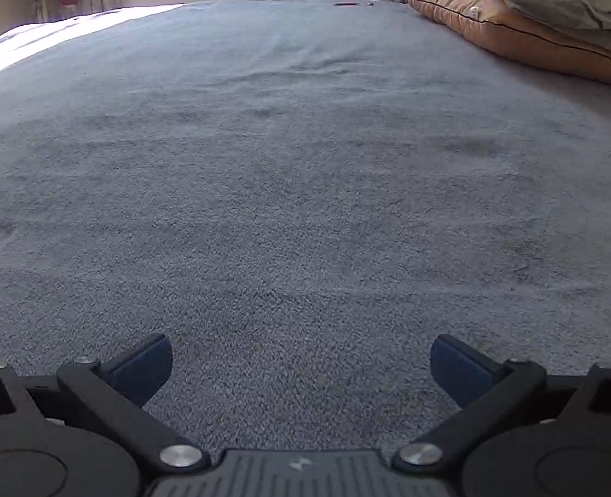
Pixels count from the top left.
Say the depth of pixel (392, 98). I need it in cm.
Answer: Pixel (392, 98) has a depth from the camera of 39.9 cm.
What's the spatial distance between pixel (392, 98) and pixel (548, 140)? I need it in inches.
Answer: In the real scene, pixel (392, 98) and pixel (548, 140) are separated by 6.6 in, point to point.
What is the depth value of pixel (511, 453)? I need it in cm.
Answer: Looking through the camera, pixel (511, 453) is about 5.3 cm away.
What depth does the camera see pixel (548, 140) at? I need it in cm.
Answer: Pixel (548, 140) appears at a camera distance of 33.7 cm.
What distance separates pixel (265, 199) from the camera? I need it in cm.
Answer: Pixel (265, 199) has a depth from the camera of 25.4 cm.
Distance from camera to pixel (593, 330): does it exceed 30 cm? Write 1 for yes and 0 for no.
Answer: 0
